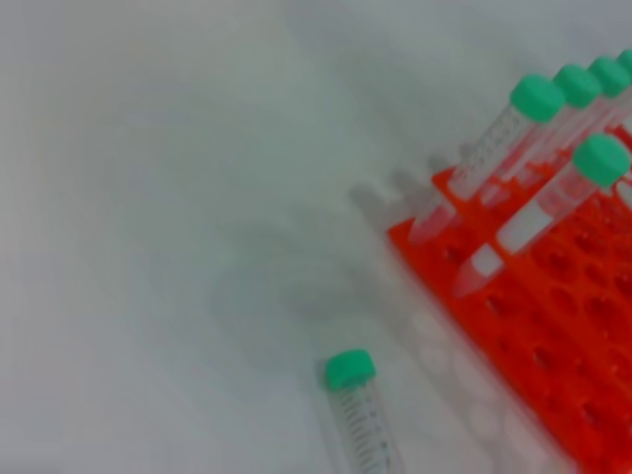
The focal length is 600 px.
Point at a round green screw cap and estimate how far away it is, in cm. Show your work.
Pixel: (599, 158)
Edge pixels: (584, 141), (619, 176)
Size in the image = sqrt((619 - 584)**2 + (176 - 141)**2) = 49 px
Physical size ~ 1.9 cm
Distance from the camera = focal length * physical size / size in the image = 600 * 1.9 / 49 = 23.3 cm
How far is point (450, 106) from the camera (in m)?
0.421
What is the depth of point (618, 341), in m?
0.277
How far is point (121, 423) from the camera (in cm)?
20.7
